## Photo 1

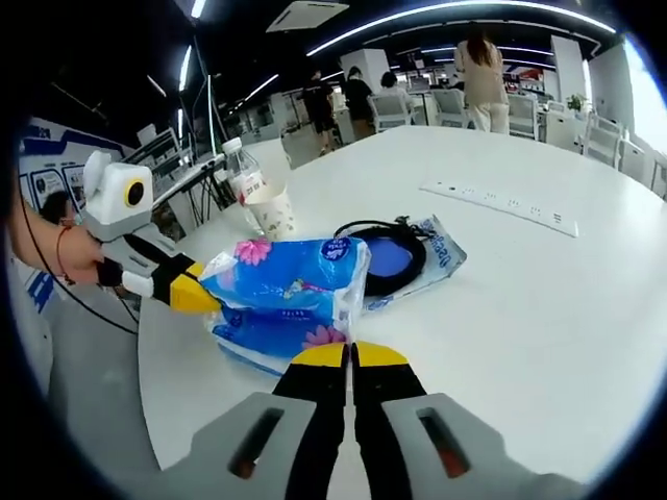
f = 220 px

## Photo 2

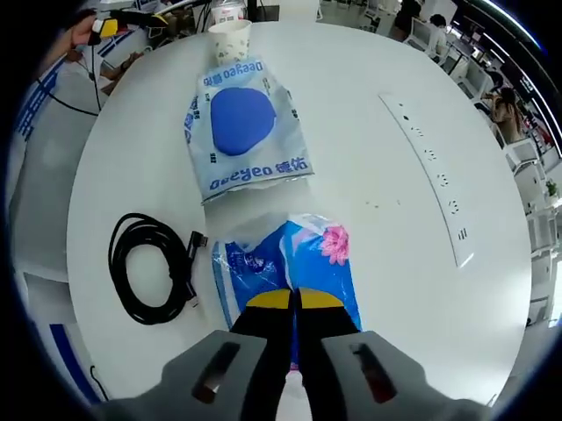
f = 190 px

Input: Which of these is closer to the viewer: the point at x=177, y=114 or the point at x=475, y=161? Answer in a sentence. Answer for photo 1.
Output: The closer one is the point at x=475, y=161.
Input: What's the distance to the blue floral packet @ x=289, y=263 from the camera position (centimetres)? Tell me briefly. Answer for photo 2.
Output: Looks like 10.9 cm.
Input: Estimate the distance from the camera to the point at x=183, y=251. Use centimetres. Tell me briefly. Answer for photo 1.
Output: Around 43.2 cm.
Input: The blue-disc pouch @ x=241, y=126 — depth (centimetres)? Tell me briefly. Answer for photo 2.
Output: Depth: 18.4 cm.
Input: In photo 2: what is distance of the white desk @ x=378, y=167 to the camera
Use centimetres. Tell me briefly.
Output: 19.1 cm.
